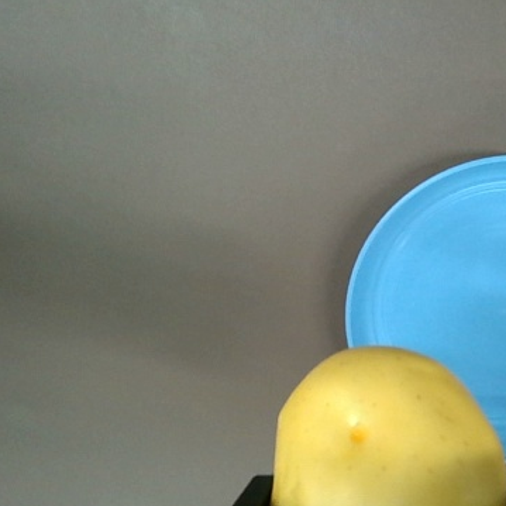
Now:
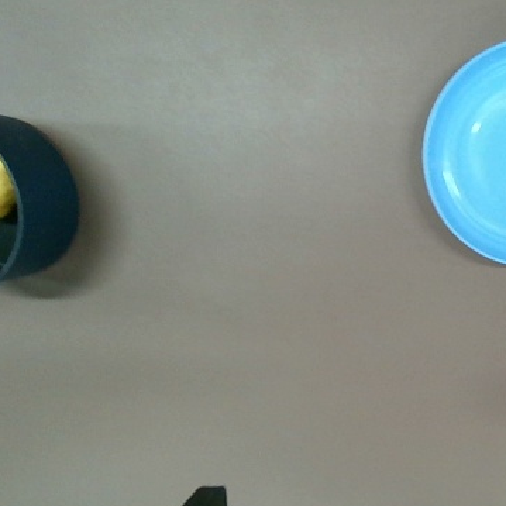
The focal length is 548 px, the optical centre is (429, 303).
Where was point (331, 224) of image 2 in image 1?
[200, 338]
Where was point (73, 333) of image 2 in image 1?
out of view
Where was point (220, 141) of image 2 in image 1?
[38, 184]
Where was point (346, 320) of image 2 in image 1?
[203, 463]
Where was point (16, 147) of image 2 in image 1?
out of view
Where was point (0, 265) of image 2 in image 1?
out of view
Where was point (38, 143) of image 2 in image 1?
out of view
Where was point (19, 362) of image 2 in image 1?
out of view
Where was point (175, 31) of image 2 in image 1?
out of view
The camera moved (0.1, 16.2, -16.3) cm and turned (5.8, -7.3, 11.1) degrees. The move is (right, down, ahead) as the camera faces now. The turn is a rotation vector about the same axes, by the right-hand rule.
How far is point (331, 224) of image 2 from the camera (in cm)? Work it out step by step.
Match in image 1: (200, 338)
Lens distortion: small
Corrected for the turn = (200, 338) rotated by (-5.8, 7.3, -11.1) degrees = (291, 427)
Parallax in y = 427 - 224 = 203 px
Pixels from centre = 427 - 303 = 124 px
Depth = (focal length * move down - pixels from centre * move ahead) / parallax = (548 * 16.2 - 124 * (-16.3)) / 203 = (8877.6 - (-2021.2)) / 203 = 10898.8 / 203 = 53.7 cm
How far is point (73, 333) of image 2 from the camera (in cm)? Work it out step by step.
Match in image 1: out of view, so can't triangulate
Depth: about 58.3 cm
